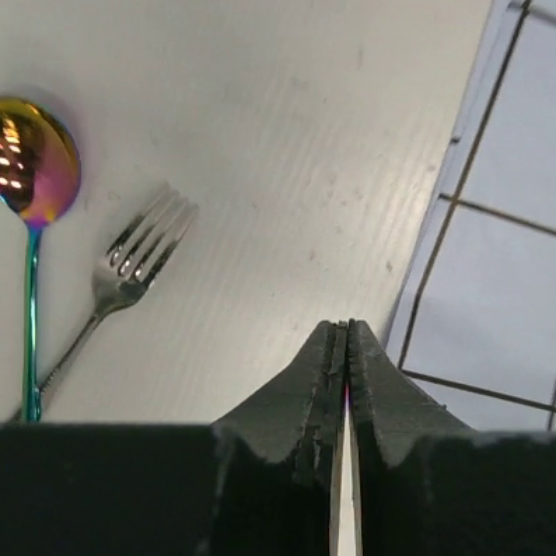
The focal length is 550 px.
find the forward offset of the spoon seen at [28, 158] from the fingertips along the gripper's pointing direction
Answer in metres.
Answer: 0.079 m.
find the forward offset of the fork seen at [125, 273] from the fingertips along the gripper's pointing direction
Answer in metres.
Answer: 0.065 m.
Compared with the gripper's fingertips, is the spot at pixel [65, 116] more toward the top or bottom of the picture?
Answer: Top.
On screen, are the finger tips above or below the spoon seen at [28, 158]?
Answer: Below.
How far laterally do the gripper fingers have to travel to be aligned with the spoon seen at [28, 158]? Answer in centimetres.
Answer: Left by 12.1 cm.
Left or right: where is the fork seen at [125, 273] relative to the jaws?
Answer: Left.
